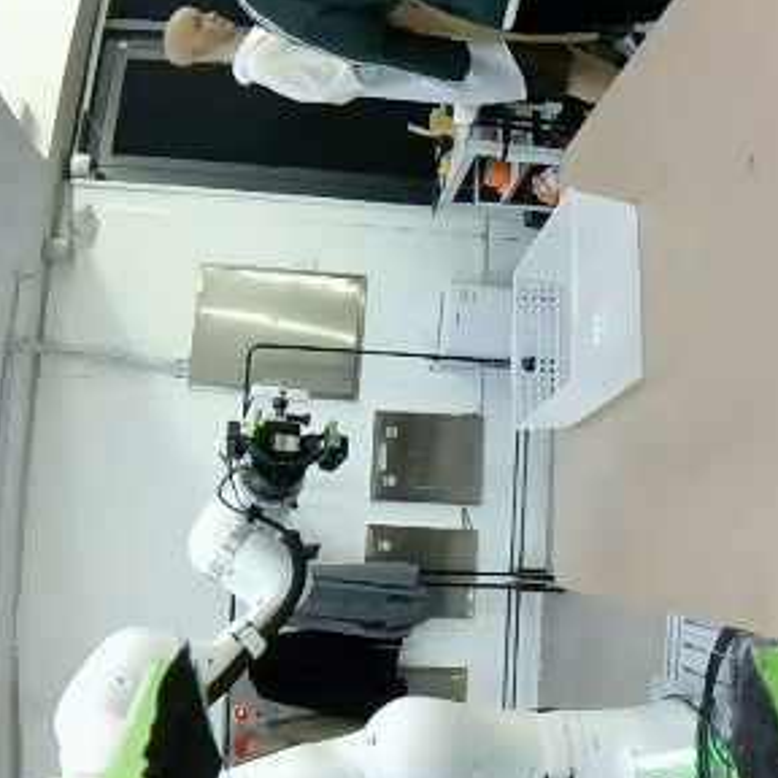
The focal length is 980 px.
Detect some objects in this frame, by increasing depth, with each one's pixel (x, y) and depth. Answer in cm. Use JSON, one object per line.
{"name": "white plastic basket", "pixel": [576, 290], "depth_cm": 95.0}
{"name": "mannequin", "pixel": [193, 36], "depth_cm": 249.6}
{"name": "gray folded clothing", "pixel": [368, 598], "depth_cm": 392.1}
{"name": "metal electrical box", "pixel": [425, 682], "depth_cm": 402.8}
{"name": "metal electrical box", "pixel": [433, 549], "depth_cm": 409.3}
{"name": "metal electrical box", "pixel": [417, 457], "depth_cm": 413.4}
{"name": "metal electrical box", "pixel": [239, 309], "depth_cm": 419.1}

